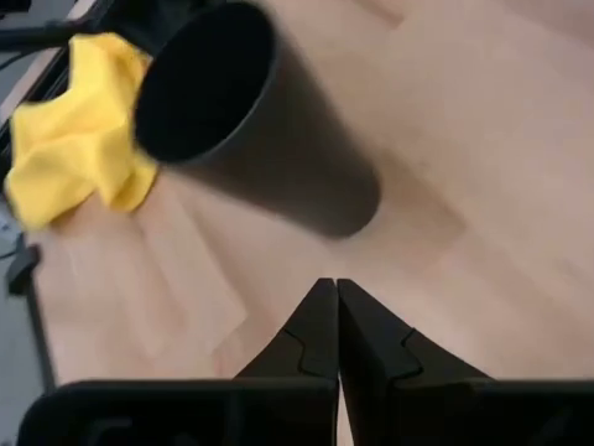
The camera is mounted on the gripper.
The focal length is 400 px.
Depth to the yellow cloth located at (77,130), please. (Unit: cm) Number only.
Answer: 40.2
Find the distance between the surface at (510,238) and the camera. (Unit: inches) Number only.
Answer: 8.1
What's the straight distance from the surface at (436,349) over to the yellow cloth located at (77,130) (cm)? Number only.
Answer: 42.9
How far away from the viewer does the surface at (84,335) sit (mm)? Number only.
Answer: 361
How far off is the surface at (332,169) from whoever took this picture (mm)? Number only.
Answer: 194
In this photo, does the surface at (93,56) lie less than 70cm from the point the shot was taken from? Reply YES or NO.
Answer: YES.
